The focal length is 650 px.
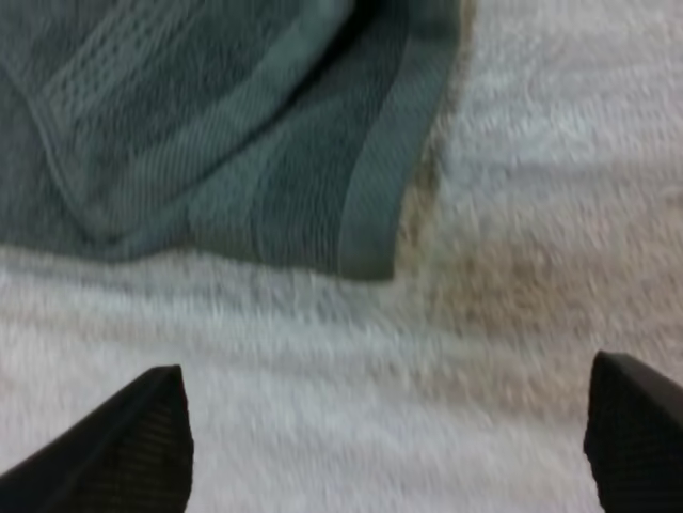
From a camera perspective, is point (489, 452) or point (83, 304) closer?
point (489, 452)

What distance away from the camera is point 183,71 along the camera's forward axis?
23.2 cm

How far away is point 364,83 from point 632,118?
3.24 inches

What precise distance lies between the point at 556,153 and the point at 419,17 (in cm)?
6.0

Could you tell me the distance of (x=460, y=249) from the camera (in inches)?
8.23

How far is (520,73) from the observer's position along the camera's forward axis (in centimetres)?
20.1

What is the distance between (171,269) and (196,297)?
1.5cm

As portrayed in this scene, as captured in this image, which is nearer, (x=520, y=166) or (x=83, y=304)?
(x=520, y=166)

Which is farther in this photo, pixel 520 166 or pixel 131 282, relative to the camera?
pixel 131 282

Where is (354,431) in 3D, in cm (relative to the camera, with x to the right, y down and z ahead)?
(0.2, 5.7, 22.4)

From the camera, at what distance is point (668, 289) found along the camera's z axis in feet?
0.622

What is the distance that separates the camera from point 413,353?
21.6cm

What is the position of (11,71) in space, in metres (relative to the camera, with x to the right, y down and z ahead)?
(-0.133, -0.077, 0.257)

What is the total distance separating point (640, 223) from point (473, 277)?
0.167 feet

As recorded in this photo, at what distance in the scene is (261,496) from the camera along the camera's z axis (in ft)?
0.779

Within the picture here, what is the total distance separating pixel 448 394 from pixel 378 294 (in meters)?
0.040

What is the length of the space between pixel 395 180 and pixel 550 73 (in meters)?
0.056

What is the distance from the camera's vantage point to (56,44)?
248mm

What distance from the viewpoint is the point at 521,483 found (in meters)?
0.206

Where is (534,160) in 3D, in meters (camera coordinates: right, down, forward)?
(0.057, -0.032, 0.200)

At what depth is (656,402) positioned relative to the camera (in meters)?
0.107
